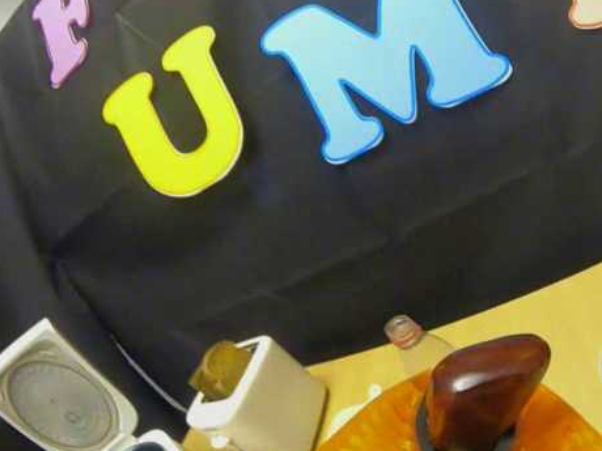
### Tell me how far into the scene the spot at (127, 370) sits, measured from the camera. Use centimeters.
99.5 cm

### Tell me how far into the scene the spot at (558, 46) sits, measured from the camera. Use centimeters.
51.6 cm

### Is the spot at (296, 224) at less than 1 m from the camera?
yes

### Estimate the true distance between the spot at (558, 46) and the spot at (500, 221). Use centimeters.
35.6 cm

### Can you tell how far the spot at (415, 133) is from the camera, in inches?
26.0 in

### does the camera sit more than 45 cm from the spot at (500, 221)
yes

